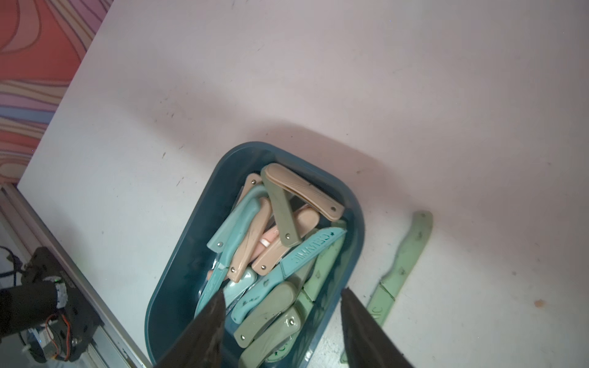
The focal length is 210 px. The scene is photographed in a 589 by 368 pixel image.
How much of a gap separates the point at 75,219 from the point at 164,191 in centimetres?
20.1

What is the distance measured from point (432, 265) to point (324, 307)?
11.9 centimetres

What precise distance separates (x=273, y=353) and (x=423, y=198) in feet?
0.766

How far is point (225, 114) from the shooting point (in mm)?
318

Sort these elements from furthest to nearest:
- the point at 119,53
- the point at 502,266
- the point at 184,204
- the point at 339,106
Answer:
the point at 119,53 > the point at 184,204 > the point at 339,106 > the point at 502,266

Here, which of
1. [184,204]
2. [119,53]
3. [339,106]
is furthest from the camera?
[119,53]

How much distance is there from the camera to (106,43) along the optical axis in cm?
43.2

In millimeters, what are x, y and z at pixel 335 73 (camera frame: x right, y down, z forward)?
(65, -139, 280)

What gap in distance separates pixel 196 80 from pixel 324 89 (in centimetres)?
21.5

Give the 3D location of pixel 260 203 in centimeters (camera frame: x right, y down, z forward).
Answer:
(-3.3, 2.3, 26.1)

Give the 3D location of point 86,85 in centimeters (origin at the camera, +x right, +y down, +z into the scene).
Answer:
(-41.5, -19.0, 42.7)

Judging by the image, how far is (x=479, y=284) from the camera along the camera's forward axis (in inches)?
7.81

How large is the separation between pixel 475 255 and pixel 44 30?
773 millimetres

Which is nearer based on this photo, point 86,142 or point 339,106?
point 339,106

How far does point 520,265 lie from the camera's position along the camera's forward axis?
0.193 meters

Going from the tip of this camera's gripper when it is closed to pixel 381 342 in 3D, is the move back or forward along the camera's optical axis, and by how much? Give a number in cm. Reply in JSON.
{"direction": "back", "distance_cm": 3.1}

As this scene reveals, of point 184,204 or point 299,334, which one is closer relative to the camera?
point 299,334

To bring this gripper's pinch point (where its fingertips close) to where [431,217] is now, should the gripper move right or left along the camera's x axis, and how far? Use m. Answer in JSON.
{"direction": "right", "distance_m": 0.149}

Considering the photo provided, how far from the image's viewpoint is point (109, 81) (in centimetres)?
40.7

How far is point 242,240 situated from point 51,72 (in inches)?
21.35

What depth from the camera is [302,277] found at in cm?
23.6

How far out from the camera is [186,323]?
258 mm

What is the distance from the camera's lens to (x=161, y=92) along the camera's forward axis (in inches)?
14.23

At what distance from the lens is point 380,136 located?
250 mm

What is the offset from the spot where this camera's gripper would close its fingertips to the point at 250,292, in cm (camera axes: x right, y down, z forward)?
(-4.5, 7.2, 15.5)

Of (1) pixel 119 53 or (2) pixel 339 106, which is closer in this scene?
(2) pixel 339 106

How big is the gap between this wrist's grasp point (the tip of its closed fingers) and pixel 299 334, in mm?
171
